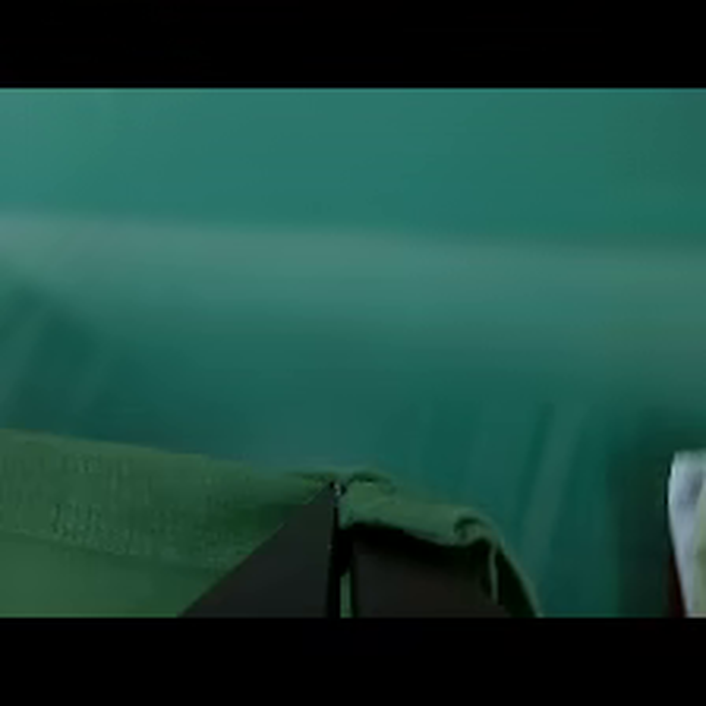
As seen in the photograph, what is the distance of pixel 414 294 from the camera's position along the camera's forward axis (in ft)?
1.897

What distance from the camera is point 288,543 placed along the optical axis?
0.430ft

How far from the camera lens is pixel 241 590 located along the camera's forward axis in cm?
11.3

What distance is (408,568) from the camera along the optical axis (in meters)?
0.119

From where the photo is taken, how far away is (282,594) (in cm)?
11.1

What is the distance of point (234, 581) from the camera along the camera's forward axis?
11.6 cm
